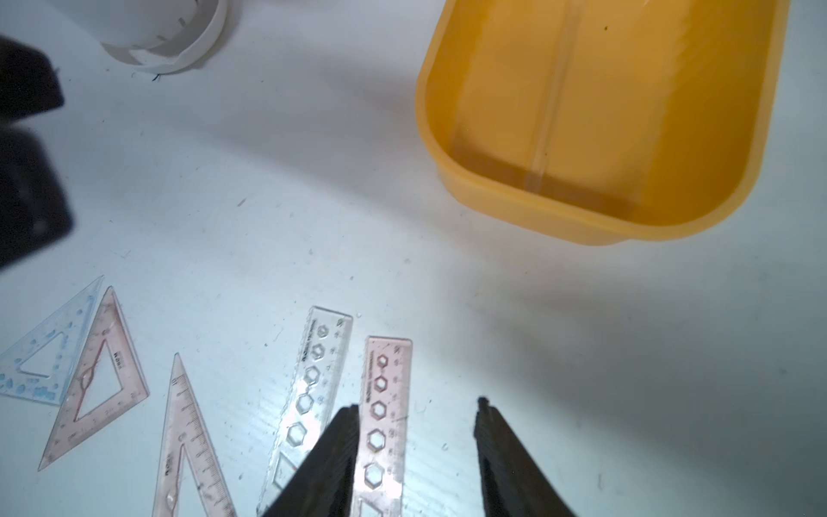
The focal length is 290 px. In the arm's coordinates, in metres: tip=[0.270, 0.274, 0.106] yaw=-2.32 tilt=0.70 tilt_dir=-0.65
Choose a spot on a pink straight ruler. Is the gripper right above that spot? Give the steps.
Pink straight ruler: at (395, 381)
Going straight down, the gripper lands at: (427, 375)
Error right in the picture ~ -0.021 m
Error up in the picture ~ -0.003 m
Picture right, in the arm's axes = (cos(yaw), sin(yaw)) = (cos(-2.32), sin(-2.32)) = (-0.681, -0.732)
Picture up, in the arm's axes = (-sin(yaw), cos(yaw)) = (0.732, -0.681)
Move = error right * picture right + error up * picture up = -0.021 * (-0.681, -0.732) + (-0.003) * (0.732, -0.681) = (0.012, 0.017) m
New position = tip + move = (0.270, 0.274) + (0.012, 0.017) = (0.282, 0.291) m
Distance to move = sqrt(0.012**2 + 0.017**2) = 0.021 m
Lined up (within 0.02 m)? 0.021 >= 0.02, so no
